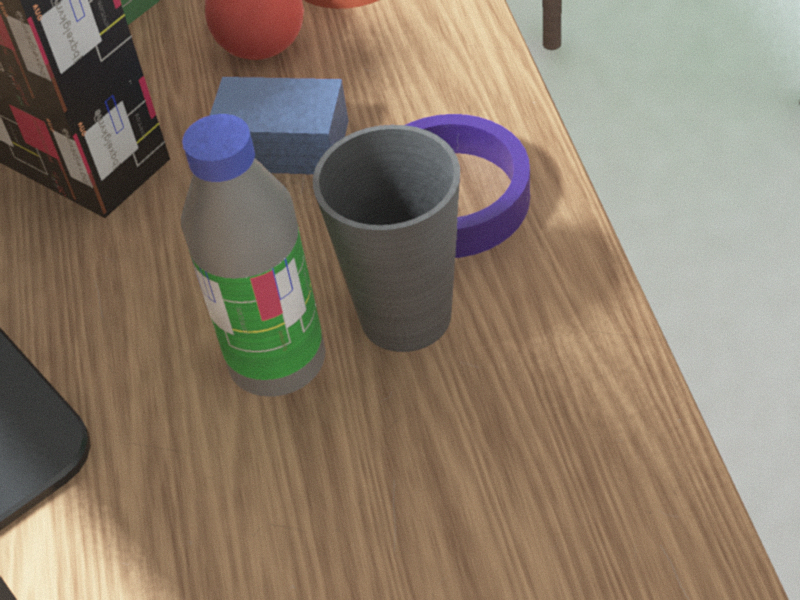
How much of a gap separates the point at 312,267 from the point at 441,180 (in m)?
0.118

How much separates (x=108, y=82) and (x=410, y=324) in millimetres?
224

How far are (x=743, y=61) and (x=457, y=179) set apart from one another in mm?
1348

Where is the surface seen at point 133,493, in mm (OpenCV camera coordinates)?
(-133, 97, 644)

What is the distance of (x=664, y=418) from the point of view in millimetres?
644

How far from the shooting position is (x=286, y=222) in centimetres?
59.7

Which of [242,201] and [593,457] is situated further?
[593,457]

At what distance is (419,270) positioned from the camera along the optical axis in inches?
24.72

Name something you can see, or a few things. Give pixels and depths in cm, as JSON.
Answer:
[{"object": "cup", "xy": [399, 256], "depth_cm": 61.4}, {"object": "bottle", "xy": [249, 261], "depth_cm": 59.4}]

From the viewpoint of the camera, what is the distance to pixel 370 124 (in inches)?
31.56

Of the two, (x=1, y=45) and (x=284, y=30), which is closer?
(x=1, y=45)

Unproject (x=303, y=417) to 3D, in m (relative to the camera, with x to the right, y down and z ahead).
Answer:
(-0.050, 0.061, 0.664)

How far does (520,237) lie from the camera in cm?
73.0

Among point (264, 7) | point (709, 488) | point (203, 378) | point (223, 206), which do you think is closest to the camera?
point (223, 206)

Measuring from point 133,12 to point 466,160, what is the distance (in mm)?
275

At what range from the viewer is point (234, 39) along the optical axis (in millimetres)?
818

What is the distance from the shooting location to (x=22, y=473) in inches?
25.44

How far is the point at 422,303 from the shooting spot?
0.652 metres
